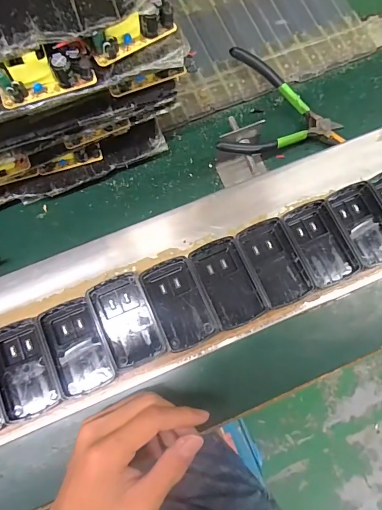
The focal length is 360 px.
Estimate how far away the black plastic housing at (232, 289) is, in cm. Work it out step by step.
Edge pixels: (208, 243), (246, 322)
Real size: about 7.2 cm
Size in pixels = sqrt((246 - 208)^2 + (322 - 243)^2) = 88 px
Distance from the camera = focal length * real size / size in pixels = 360 * 7.2 / 88 = 29.5 cm
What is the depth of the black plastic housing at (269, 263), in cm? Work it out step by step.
Edge pixels: (254, 225), (294, 302)
Real size: about 7.2 cm
Size in pixels = sqrt((294 - 254)^2 + (302 - 225)^2) = 87 px
Distance from the camera = focal length * real size / size in pixels = 360 * 7.2 / 87 = 29.8 cm
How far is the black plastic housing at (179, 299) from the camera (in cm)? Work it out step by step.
Edge pixels: (157, 265), (196, 344)
Real size: about 7.0 cm
Size in pixels = sqrt((196 - 157)^2 + (344 - 265)^2) = 88 px
Distance from the camera = focal length * real size / size in pixels = 360 * 7.0 / 88 = 28.6 cm
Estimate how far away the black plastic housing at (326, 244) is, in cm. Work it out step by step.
Edge pixels: (300, 207), (340, 281)
Real size: about 7.1 cm
Size in pixels = sqrt((340 - 300)^2 + (281 - 207)^2) = 84 px
Distance from the camera = focal length * real size / size in pixels = 360 * 7.1 / 84 = 30.4 cm
